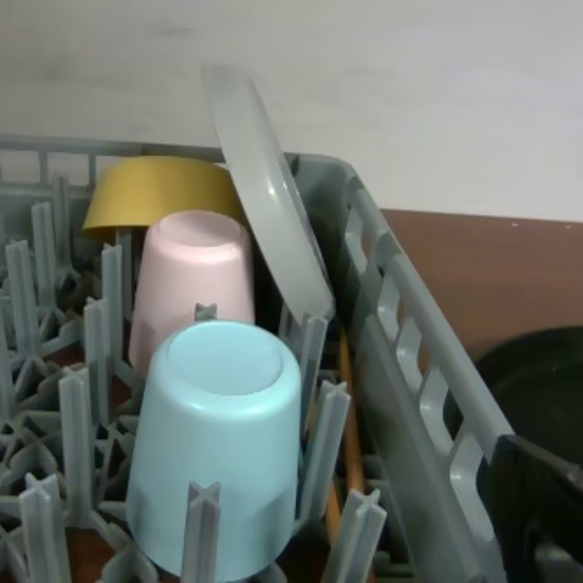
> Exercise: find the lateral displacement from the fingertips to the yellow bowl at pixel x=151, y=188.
3.9 cm to the left
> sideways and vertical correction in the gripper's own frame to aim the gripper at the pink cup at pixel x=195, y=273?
0.9 cm to the left, then 5.8 cm down
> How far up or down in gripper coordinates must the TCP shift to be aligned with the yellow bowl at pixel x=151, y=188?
4.0 cm down
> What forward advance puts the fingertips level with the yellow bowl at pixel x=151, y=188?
27.4 cm
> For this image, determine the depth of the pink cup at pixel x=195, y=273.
28.9 cm
